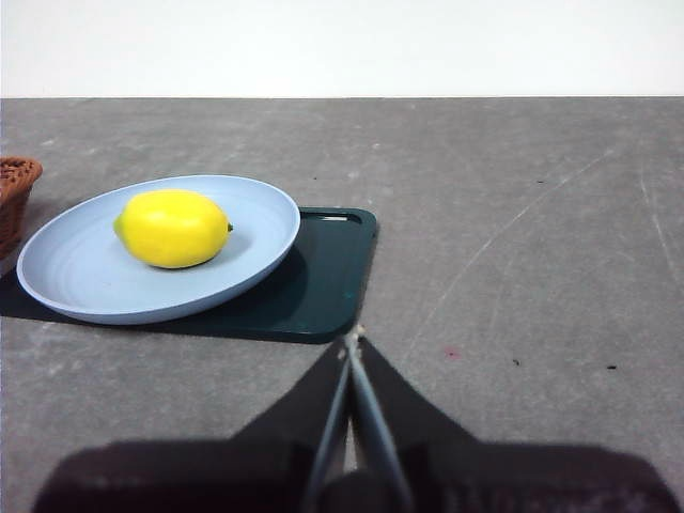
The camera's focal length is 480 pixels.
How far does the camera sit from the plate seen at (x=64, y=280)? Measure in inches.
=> 13.5
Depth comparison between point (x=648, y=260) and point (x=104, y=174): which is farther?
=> point (x=104, y=174)
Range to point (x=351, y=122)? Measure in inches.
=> 25.2
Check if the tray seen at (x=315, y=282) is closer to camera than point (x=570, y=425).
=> No.
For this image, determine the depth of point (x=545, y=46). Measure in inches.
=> 26.0
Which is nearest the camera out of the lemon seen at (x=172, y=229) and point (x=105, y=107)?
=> lemon seen at (x=172, y=229)
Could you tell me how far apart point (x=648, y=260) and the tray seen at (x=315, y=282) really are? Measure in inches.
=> 9.7
